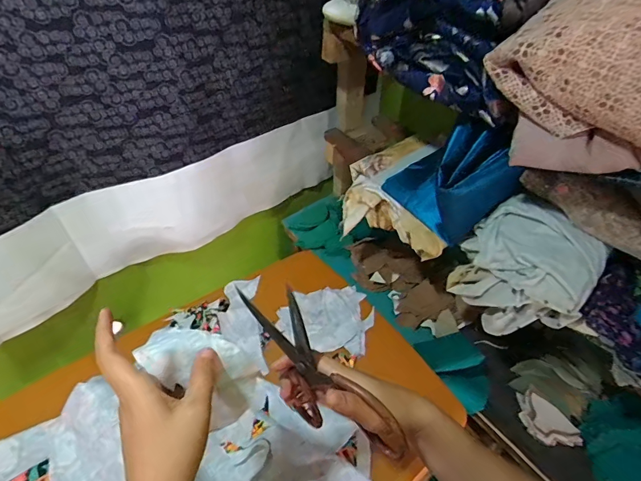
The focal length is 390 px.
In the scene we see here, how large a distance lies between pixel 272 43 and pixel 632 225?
71.6 centimetres

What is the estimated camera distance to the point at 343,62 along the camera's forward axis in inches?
34.50

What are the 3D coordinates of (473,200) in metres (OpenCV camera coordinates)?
(0.259, -0.067, 0.665)

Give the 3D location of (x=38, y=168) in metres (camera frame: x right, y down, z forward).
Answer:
(-0.494, -0.126, 0.686)

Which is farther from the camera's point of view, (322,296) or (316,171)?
(316,171)

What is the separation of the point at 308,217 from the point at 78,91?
604 millimetres

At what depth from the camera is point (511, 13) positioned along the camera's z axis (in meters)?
0.493

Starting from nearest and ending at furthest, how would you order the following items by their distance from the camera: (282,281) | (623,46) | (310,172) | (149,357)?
(149,357) → (623,46) → (282,281) → (310,172)

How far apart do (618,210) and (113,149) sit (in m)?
0.840

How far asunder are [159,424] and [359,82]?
2.799 ft

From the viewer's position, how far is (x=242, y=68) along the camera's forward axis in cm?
80.5

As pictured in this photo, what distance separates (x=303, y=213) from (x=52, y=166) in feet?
1.944

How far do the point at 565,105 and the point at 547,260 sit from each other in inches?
8.67

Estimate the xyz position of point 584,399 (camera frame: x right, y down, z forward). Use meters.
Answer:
(0.478, 0.288, 0.709)

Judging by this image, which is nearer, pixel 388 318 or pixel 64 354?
pixel 388 318

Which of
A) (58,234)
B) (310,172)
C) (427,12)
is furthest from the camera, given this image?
(310,172)

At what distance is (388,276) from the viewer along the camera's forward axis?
0.936m

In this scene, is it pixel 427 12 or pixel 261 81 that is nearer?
pixel 427 12

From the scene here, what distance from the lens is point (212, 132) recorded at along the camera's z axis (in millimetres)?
838

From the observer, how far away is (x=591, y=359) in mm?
743

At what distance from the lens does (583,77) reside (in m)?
0.424

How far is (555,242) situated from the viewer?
0.581 m

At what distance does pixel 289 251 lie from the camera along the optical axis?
4.081ft
